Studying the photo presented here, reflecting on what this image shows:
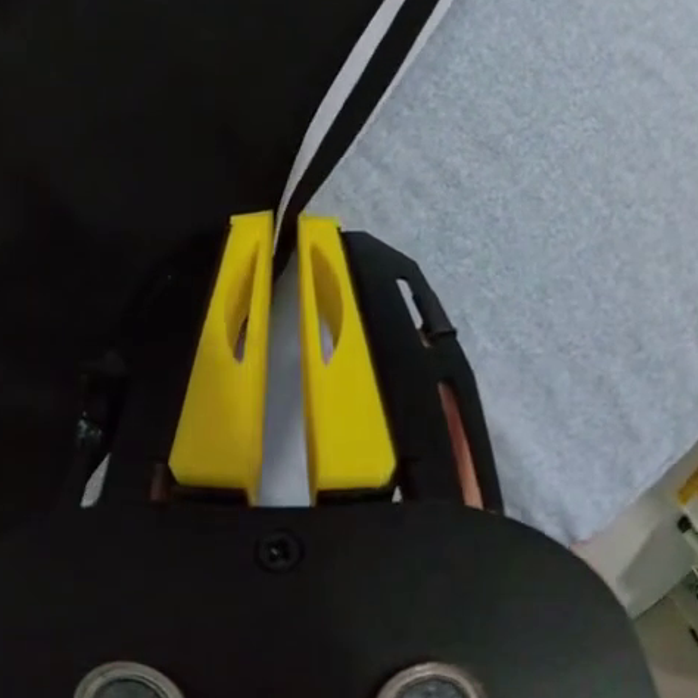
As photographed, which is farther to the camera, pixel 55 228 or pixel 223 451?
pixel 55 228

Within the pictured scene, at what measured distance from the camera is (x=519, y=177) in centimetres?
15.1

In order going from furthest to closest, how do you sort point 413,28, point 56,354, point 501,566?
1. point 56,354
2. point 413,28
3. point 501,566

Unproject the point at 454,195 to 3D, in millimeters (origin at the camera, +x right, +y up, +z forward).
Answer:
(44, 60, 155)

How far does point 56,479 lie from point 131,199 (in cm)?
17.8

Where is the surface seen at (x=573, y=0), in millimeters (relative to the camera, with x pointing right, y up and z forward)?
(109, 143, 124)

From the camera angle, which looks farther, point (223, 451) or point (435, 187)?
point (435, 187)

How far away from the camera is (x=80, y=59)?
0.133 m

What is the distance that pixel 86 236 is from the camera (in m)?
0.159

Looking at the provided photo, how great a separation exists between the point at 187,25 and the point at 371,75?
0.087 metres

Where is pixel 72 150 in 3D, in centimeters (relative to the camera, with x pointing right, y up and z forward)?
(-13.0, 8.7, 14.7)

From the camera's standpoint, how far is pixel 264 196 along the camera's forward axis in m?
0.153

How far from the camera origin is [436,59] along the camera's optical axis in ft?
0.452

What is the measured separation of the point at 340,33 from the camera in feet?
0.428

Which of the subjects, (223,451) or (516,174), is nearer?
(223,451)

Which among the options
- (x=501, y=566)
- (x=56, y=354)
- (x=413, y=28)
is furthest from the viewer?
(x=56, y=354)

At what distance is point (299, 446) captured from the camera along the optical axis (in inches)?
7.61

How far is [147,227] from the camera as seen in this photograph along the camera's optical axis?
156mm

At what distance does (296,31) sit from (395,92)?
0.049 metres

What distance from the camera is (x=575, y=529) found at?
0.197m

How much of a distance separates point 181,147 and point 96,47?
0.075m

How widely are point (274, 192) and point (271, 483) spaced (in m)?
0.138

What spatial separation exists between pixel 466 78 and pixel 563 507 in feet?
0.674
